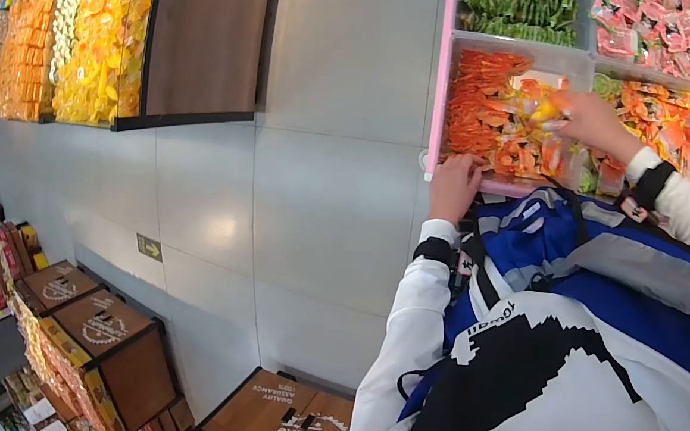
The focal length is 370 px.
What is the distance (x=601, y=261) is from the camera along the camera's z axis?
8.82 inches

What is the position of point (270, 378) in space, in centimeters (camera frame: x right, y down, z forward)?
(-43.5, 90.4, 186.9)

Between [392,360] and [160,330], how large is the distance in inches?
100.48

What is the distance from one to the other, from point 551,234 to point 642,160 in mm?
157

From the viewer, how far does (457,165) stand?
56.0 cm

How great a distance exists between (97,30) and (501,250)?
1.452 meters

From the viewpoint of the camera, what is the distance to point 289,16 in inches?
58.20

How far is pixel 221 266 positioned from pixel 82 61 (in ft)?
4.200

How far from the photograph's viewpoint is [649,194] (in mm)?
331

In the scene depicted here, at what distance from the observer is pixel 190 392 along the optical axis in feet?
8.044

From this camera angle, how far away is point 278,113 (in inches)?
63.64

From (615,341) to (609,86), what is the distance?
0.566 m

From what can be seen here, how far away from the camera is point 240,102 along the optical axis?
4.761ft

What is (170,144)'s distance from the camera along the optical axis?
195.2cm

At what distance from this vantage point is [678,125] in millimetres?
422

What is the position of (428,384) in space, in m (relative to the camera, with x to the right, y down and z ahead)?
(0.068, 0.147, 0.286)

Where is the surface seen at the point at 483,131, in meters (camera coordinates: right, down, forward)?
(0.263, -0.160, 0.650)

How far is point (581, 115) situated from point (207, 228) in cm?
188.4
